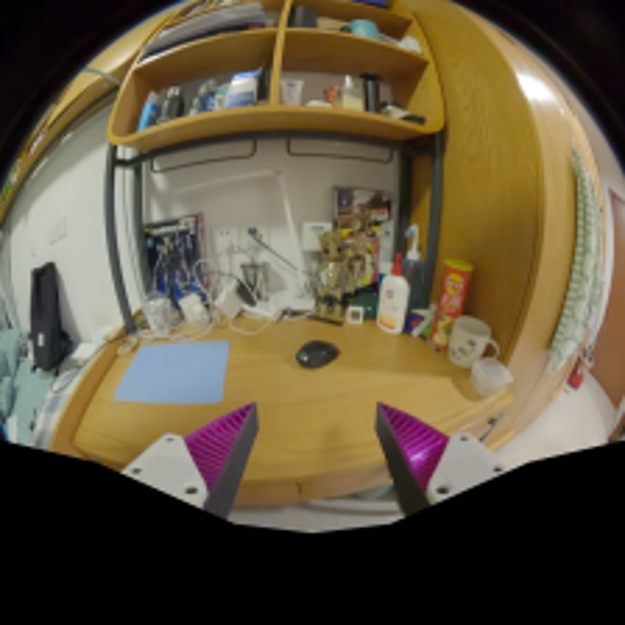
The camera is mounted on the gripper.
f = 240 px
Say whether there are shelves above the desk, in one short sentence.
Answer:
Yes, there are wooden shelves above the desk.
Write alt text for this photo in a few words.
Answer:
Fisheye view of a gripper facing a cluttered desk
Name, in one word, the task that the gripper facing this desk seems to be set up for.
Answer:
Tidying
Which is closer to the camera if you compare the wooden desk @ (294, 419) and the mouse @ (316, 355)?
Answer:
The wooden desk
